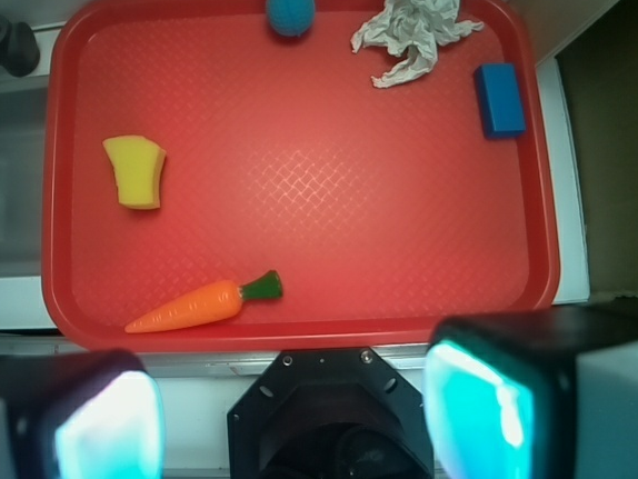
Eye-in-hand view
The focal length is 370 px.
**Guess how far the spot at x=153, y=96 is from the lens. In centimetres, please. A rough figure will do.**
Roughly 31cm.

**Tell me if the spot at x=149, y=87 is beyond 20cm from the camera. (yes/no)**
Yes

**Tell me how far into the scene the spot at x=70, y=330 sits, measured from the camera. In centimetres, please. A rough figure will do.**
Around 28cm.

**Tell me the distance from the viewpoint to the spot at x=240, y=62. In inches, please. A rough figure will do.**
The depth is 12in.

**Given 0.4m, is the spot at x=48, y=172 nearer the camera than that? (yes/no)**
Yes

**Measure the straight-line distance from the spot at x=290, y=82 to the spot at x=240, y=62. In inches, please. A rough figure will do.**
Somewhere around 2in.

